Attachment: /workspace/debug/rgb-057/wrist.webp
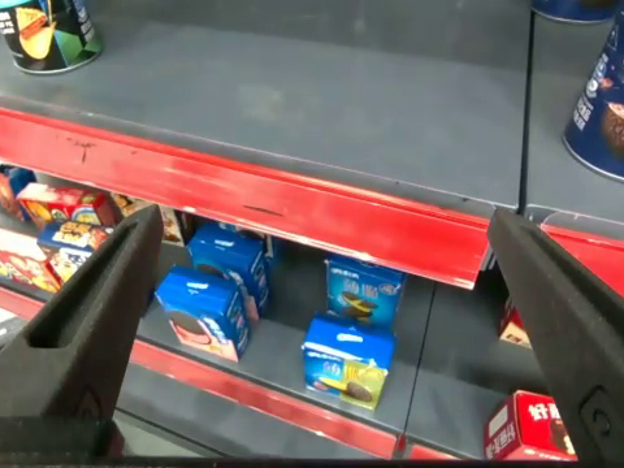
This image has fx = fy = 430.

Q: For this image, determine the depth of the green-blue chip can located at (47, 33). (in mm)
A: around 299 mm
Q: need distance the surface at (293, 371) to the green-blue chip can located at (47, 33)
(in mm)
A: around 470 mm
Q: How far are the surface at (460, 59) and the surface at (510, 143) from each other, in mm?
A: around 96 mm
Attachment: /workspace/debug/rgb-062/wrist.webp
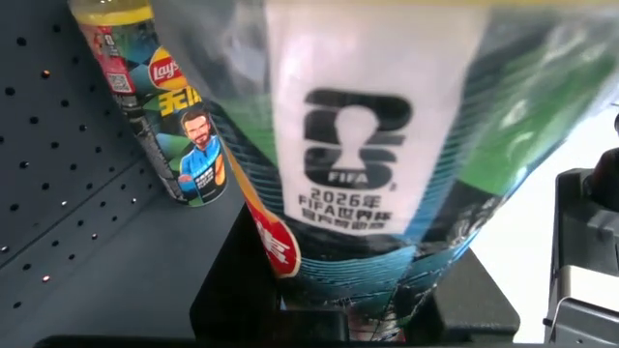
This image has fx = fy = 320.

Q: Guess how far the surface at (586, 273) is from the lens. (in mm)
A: around 403 mm
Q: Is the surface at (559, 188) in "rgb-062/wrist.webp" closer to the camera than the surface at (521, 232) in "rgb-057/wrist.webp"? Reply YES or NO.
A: NO
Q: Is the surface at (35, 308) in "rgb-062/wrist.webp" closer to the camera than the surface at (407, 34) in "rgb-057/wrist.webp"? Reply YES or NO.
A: YES
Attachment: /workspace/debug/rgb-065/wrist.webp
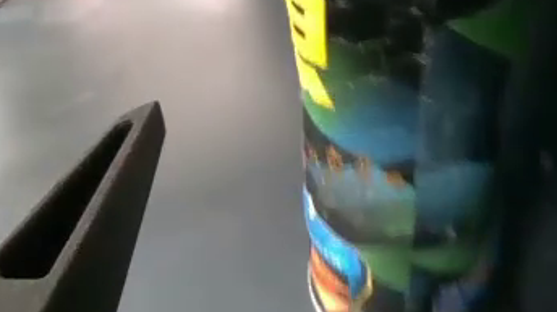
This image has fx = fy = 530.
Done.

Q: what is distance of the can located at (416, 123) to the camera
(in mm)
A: around 106 mm
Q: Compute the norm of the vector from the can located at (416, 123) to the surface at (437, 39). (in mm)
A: around 21 mm
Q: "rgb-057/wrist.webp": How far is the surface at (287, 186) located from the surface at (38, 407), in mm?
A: around 196 mm
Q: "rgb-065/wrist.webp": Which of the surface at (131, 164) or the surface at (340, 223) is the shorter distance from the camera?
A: the surface at (131, 164)
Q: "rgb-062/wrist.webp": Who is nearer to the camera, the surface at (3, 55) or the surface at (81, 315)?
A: the surface at (3, 55)
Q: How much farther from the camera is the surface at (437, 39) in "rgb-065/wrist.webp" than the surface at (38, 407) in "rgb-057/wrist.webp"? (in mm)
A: 27 mm
